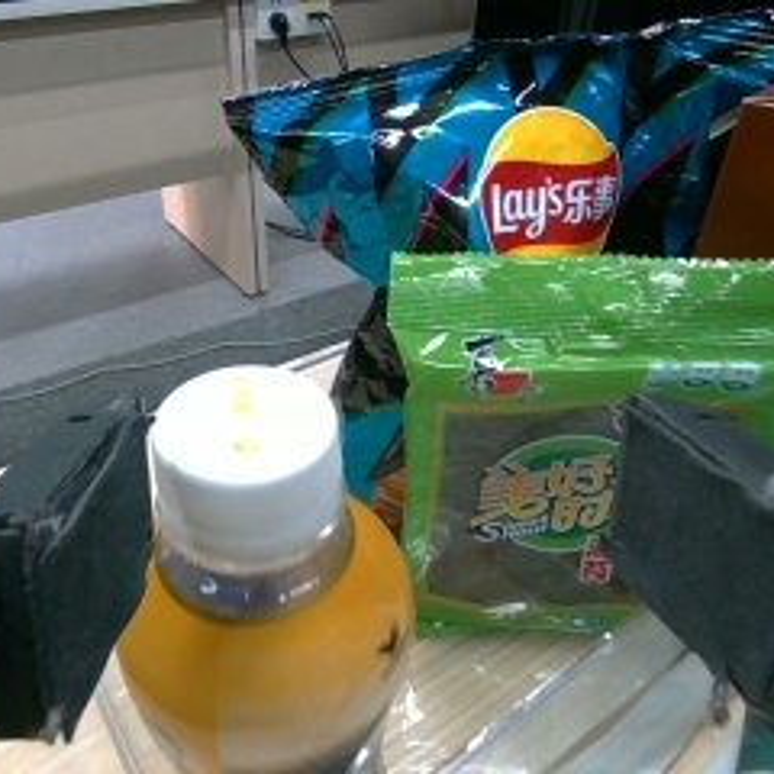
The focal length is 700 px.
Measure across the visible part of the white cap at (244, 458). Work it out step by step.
Actual span ≈ 3.2 cm
Edges: (237, 369), (254, 565)
Span in pixels = √((254 - 237)² + (565 - 369)²) = 197 px
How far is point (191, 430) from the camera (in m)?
0.106
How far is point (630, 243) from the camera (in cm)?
23.7
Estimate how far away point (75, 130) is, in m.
1.323
